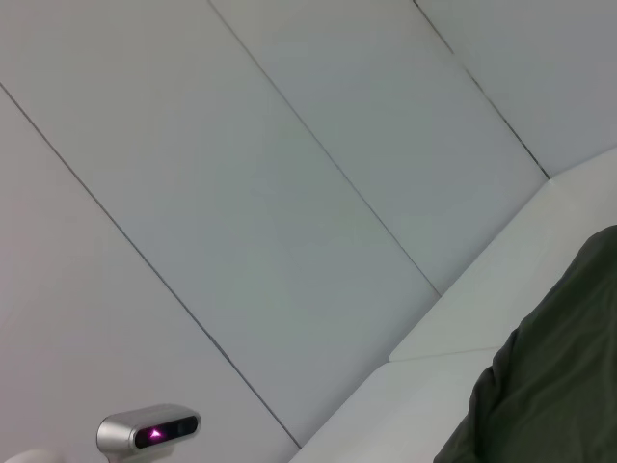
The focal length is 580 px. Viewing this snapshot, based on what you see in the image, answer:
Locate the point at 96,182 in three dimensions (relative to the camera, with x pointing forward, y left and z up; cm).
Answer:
(92.1, 34.0, 8.1)

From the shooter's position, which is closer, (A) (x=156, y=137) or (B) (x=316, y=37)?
(A) (x=156, y=137)

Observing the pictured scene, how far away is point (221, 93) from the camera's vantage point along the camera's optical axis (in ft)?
3.382

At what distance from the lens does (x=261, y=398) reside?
3.096 feet

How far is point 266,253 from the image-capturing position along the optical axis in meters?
1.006

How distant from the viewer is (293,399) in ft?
3.159

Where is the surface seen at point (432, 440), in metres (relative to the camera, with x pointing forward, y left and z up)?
(0.648, -0.130, -0.226)

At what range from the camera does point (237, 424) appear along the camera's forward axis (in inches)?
36.20

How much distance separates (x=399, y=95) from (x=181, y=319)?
2.025ft

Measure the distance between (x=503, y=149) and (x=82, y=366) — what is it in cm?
91.6

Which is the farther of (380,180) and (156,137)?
(380,180)

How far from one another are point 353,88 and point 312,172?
199 millimetres

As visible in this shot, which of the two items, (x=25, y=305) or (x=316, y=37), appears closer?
(x=25, y=305)

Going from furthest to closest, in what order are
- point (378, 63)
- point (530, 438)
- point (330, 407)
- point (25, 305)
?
point (378, 63) > point (330, 407) > point (25, 305) > point (530, 438)

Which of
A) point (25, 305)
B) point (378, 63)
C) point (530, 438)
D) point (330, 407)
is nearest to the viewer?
point (530, 438)

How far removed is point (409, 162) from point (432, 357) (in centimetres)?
43.8

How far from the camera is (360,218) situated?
3.586 ft

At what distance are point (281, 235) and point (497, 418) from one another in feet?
1.773

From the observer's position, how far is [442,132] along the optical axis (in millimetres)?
1203

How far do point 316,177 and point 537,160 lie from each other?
1.685 feet

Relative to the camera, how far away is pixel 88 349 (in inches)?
34.07

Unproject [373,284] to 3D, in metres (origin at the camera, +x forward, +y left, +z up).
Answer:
(1.073, -0.109, -0.091)

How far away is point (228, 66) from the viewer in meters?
1.045
